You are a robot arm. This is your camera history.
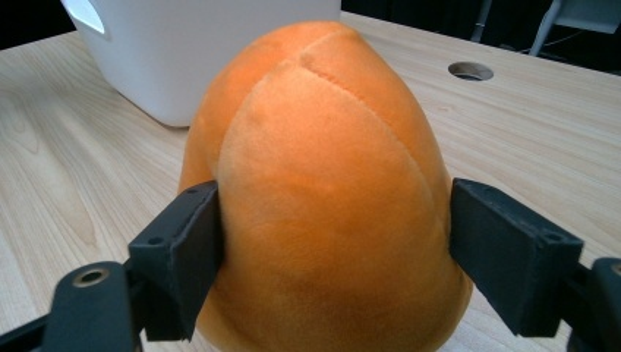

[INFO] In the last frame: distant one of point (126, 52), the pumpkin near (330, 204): point (126, 52)
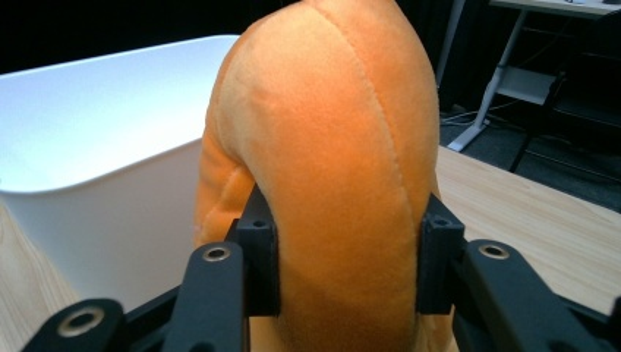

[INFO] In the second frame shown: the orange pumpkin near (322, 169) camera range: 6.8 centimeters
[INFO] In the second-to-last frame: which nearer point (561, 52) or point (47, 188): point (47, 188)
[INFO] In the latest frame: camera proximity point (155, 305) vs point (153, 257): point (155, 305)
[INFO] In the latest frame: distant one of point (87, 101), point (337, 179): point (87, 101)
